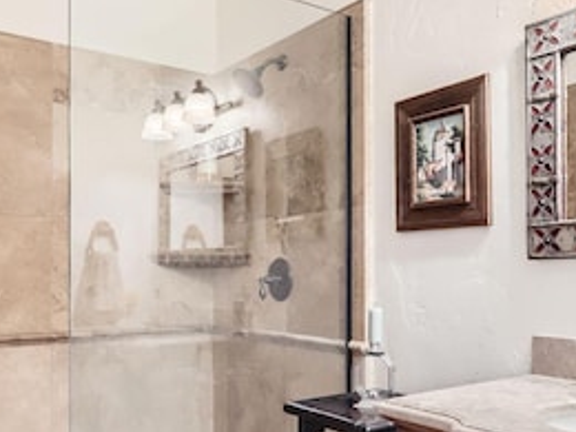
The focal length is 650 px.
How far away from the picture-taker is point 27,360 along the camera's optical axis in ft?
8.51

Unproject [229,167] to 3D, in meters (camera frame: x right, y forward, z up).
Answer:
(-0.19, 2.22, 0.16)

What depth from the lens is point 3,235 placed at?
259 cm

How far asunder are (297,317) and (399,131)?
74 centimetres

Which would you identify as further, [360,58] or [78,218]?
[360,58]

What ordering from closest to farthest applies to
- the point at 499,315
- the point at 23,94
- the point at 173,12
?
the point at 499,315 < the point at 173,12 < the point at 23,94

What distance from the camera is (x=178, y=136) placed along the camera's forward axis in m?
2.10

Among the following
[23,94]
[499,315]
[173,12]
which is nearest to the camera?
[499,315]

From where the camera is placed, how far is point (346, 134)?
2391mm

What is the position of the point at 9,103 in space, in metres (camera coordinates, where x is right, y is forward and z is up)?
(-1.09, 2.66, 0.43)

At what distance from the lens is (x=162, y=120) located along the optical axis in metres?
2.06

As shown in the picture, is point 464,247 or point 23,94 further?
point 23,94

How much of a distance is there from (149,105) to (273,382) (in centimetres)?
102

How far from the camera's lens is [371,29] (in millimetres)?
2329

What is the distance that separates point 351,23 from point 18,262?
62.0 inches

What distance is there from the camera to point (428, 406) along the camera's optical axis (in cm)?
129

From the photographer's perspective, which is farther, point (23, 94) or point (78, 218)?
point (23, 94)

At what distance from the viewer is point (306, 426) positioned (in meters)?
1.83

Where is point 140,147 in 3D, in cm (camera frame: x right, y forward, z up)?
(-44, 200, 20)

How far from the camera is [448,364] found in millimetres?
1930

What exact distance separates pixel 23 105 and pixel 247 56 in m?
1.00

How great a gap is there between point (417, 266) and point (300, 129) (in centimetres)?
66

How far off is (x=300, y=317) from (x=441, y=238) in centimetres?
62
